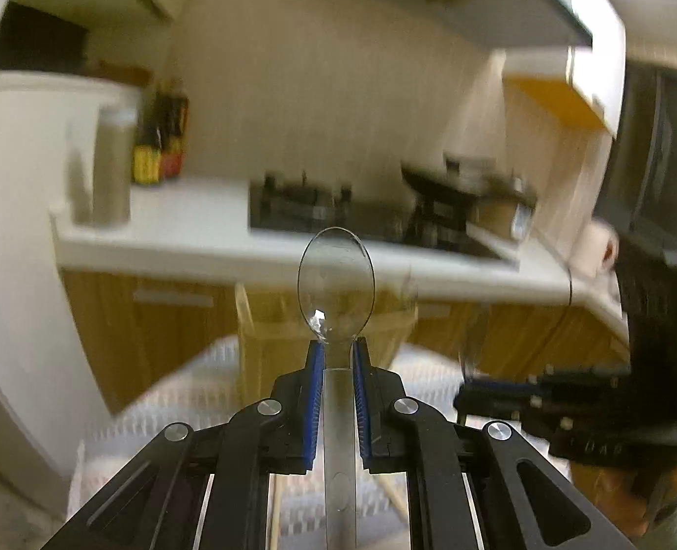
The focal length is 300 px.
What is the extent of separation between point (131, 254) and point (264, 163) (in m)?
0.643

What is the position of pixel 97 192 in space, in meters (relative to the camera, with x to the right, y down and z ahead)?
(-0.379, -0.131, 0.350)

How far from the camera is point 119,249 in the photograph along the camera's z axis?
368 millimetres

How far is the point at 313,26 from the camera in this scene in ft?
2.398

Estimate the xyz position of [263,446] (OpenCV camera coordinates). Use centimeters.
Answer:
(-1.9, 4.4, 6.6)

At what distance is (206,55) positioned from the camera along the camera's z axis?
68.7cm

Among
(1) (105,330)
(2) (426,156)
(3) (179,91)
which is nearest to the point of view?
(1) (105,330)

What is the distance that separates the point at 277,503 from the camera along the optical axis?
229 mm

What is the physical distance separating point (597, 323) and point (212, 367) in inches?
45.89

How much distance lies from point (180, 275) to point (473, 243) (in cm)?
77.5

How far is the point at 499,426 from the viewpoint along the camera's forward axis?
6.7 cm

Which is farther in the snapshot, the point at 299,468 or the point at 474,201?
the point at 474,201

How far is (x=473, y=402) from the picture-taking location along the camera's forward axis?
0.152 m

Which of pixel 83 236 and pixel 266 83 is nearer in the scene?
pixel 83 236

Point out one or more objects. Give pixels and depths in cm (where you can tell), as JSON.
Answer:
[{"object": "clear spoon", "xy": [336, 284]}, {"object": "steel canister", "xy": [112, 166], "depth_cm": 34.2}, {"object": "white counter", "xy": [183, 240], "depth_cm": 41.7}, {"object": "hob", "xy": [320, 210], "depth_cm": 69.9}]

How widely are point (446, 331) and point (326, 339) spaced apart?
62.0 cm

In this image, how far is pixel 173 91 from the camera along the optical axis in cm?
61.4

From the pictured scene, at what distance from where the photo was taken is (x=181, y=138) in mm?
697
